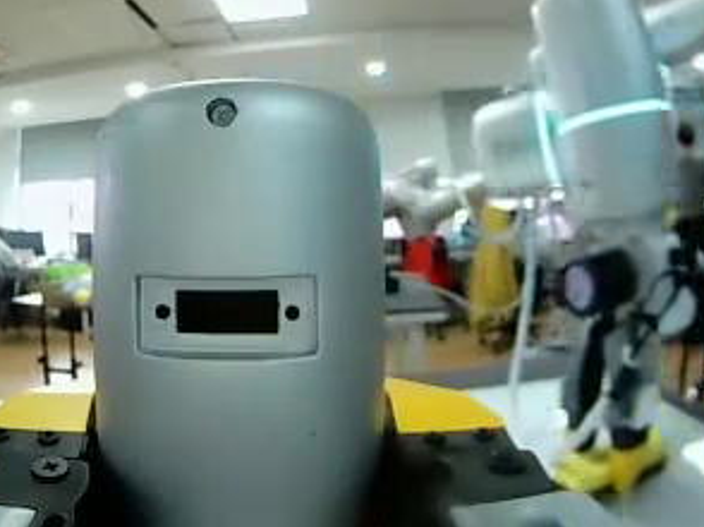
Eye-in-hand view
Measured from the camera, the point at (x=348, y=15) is 3.5 m away.
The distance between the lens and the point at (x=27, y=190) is 4.9 m.
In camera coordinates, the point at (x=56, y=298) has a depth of 2.0 m.
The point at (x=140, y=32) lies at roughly 3.4 m from the camera.
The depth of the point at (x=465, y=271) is 4.5 m.
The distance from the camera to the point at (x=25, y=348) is 3.8 m.
